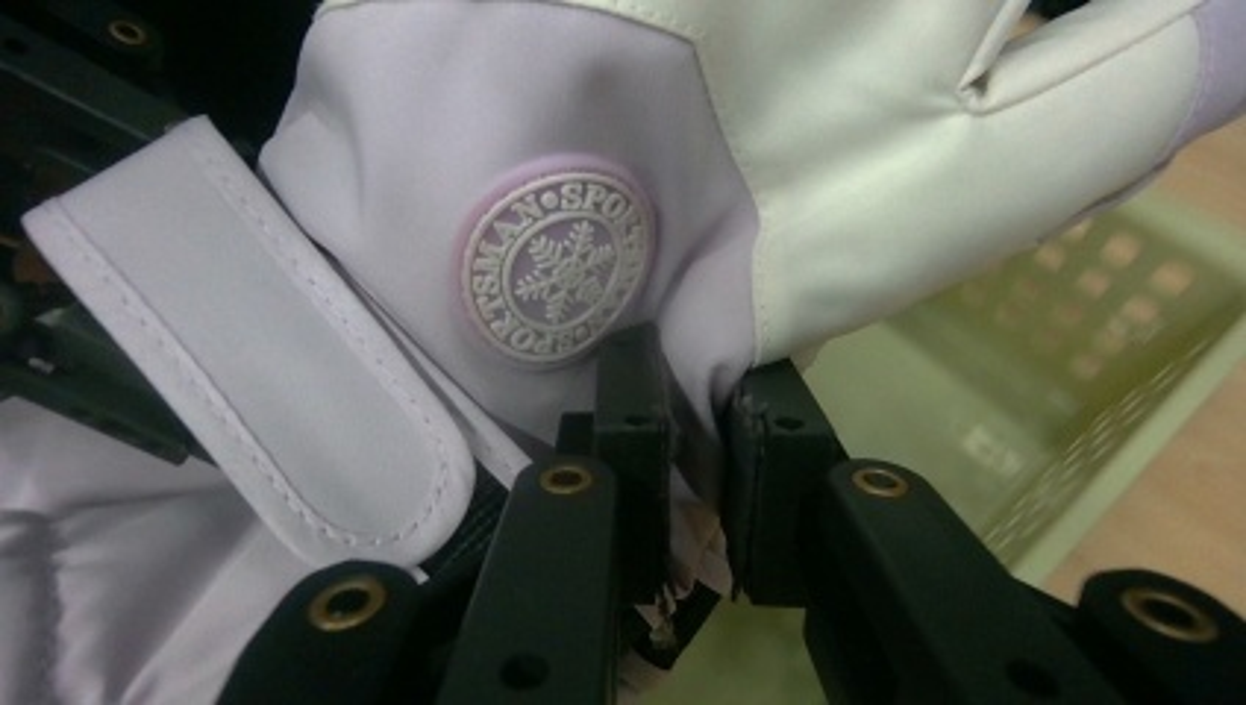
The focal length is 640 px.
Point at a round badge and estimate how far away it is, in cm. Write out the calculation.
Pixel: (559, 239)
Opposite edges: (483, 332), (630, 184)
Size in pixels = √((630 − 483)² + (332 − 184)²) = 209 px
True size ≈ 2.7 cm
Depth = focal length × true size / size in pixels = 640 × 2.7 / 209 = 8.3 cm
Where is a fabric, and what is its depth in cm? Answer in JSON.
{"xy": [730, 168], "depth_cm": 8.5}
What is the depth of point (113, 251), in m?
0.088
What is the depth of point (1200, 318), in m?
0.182
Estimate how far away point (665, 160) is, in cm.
8.3
